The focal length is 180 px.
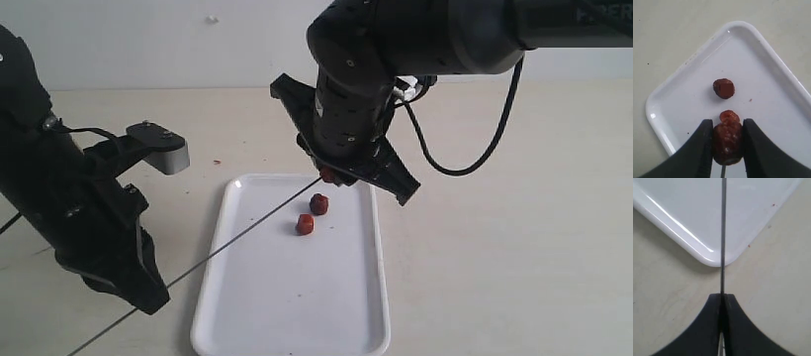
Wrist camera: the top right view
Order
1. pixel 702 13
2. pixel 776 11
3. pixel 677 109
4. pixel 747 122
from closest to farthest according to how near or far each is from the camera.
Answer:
1. pixel 747 122
2. pixel 776 11
3. pixel 702 13
4. pixel 677 109

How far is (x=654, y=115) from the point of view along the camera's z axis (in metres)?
0.273

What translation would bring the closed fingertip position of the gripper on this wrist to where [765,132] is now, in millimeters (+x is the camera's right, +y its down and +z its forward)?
(47, 23, 98)

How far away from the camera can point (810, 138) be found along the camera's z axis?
20.2 centimetres

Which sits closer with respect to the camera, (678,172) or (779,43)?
(678,172)

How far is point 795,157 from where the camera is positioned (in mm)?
209

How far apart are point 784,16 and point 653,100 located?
0.679 feet

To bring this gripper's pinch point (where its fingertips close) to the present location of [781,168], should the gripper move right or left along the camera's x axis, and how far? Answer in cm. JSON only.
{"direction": "right", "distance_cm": 1.7}

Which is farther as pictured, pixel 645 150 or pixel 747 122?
pixel 645 150

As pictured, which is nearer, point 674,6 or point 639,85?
point 674,6

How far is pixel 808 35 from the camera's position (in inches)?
7.65

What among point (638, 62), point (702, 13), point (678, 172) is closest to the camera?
point (678, 172)

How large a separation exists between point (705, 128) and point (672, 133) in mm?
182

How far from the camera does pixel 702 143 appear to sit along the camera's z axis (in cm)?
8.7

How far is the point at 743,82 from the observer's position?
22.4 centimetres

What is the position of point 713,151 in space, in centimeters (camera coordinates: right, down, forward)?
(-0.5, 3.5, 10.6)

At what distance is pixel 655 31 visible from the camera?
0.875ft

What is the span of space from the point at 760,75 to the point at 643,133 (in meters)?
0.201

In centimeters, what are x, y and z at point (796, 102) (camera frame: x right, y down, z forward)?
(8.3, 1.5, 20.3)

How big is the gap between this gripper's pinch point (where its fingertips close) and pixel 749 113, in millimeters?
107

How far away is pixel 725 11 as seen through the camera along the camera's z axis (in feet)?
0.740

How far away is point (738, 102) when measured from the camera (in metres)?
0.228

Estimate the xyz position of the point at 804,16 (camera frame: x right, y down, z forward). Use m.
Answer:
(0.089, -0.078, 0.194)

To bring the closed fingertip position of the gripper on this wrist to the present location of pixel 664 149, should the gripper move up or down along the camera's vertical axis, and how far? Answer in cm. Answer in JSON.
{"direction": "down", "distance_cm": 6.0}

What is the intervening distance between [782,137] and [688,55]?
158 mm

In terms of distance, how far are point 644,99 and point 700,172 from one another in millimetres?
240

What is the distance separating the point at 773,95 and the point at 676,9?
0.570ft
